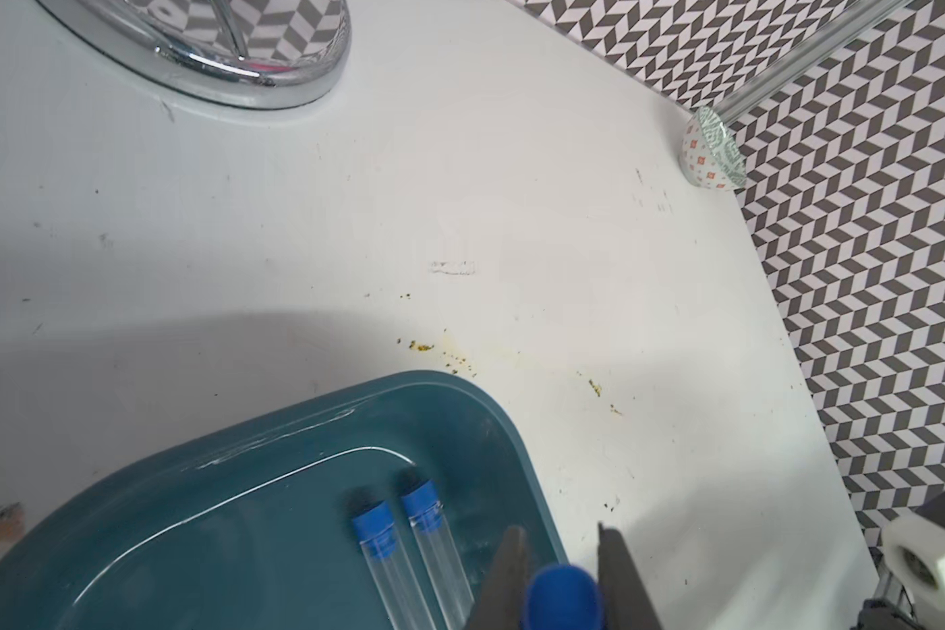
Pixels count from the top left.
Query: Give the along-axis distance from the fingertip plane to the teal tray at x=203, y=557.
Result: Roughly 0.044 m
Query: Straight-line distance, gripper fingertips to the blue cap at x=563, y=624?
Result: Roughly 0.024 m
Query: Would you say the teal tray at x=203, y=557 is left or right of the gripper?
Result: Left
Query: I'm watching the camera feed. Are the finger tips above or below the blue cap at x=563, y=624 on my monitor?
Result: Above
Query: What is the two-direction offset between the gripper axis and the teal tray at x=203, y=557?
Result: Left 0.123 m, then down 0.075 m
